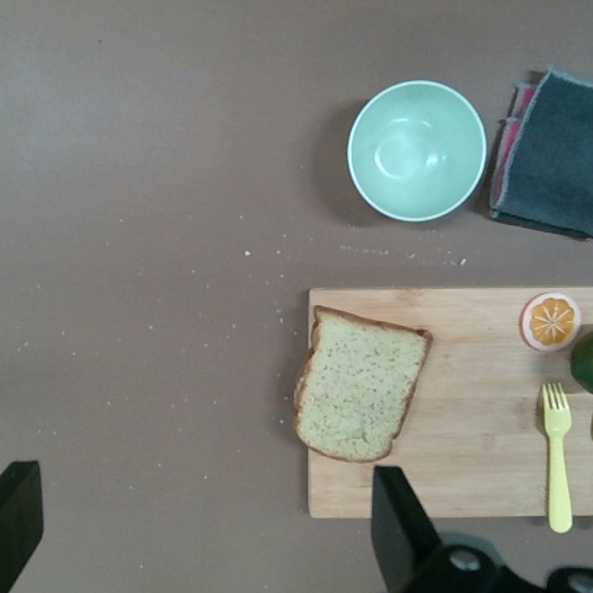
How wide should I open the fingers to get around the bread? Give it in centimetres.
10.7 centimetres.
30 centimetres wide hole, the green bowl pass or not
Yes.
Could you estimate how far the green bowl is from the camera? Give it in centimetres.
51.9 centimetres.
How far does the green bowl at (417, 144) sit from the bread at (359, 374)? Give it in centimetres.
22.1 centimetres.
